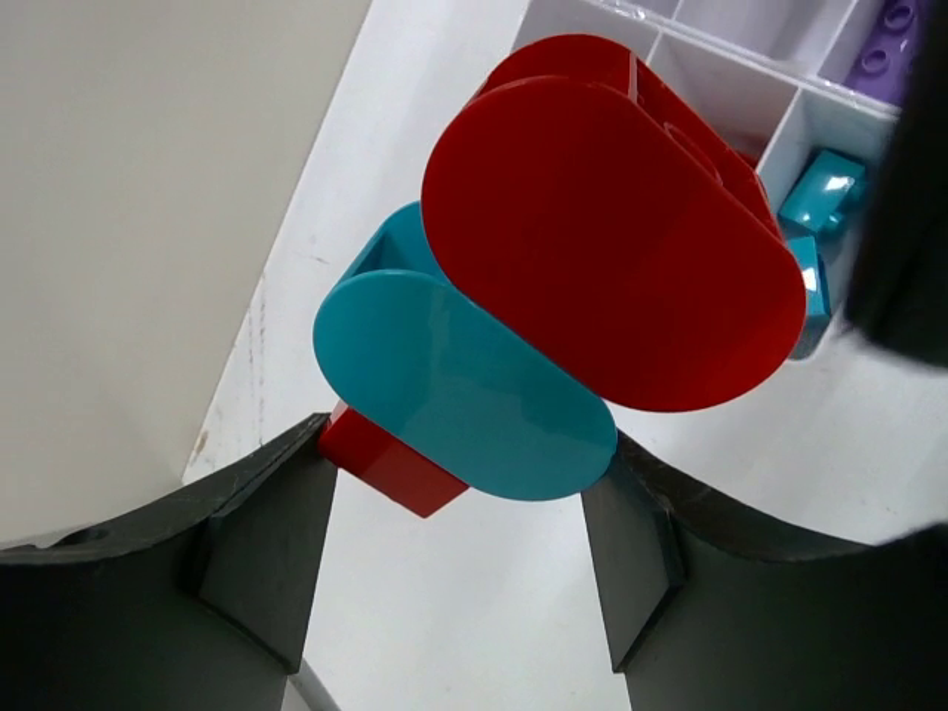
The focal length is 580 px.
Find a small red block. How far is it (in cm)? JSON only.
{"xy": [357, 445], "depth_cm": 12.6}
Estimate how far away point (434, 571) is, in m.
0.413
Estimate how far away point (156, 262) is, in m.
0.447
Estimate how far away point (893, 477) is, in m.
0.265
